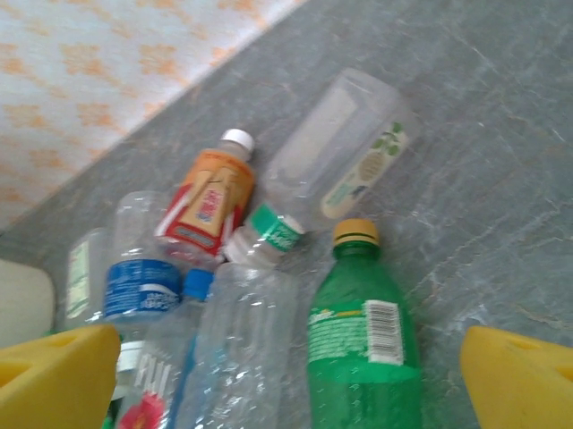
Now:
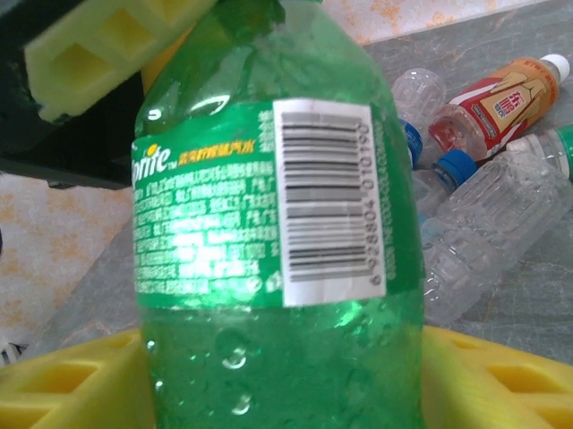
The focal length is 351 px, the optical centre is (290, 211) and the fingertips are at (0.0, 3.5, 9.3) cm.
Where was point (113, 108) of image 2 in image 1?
out of view
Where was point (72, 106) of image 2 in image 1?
out of view
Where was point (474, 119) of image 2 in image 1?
[183, 240]
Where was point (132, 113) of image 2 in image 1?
out of view
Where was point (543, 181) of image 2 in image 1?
[254, 288]
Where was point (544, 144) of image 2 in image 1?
[245, 236]
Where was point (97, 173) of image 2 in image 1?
out of view
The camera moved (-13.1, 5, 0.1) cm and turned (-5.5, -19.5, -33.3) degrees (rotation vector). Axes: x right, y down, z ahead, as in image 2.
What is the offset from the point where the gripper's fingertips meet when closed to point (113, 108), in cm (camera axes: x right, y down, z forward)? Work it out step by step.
Same point in image 1: out of view, so can't triangulate
Depth: about 11.3 cm
Right of the camera = (x - centre x) * depth / focal length = (113 - 290) * 11.3 / 351 = -5.7 cm
Down from the camera = (y - centre y) * depth / focal length = (108 - 211) * 11.3 / 351 = -3.3 cm
Offset = (right, down, depth) - fingertips = (-5.7, -3.3, 11.3) - (0.0, 3.5, 9.3) = (-5.7, -6.8, 2.0) cm
If I closed now, would that point be between the fingertips? no
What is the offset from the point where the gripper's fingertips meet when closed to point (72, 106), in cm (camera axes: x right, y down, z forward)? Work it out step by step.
Same point in image 1: out of view, so can't triangulate
Depth: about 7.3 cm
Right of the camera = (x - centre x) * depth / focal length = (72 - 290) * 7.3 / 351 = -4.5 cm
Down from the camera = (y - centre y) * depth / focal length = (106 - 211) * 7.3 / 351 = -2.2 cm
Offset = (right, down, depth) - fingertips = (-4.5, -2.2, 7.3) - (0.0, 3.5, 9.3) = (-4.5, -5.7, -2.0) cm
If I closed now, would that point be between the fingertips? no
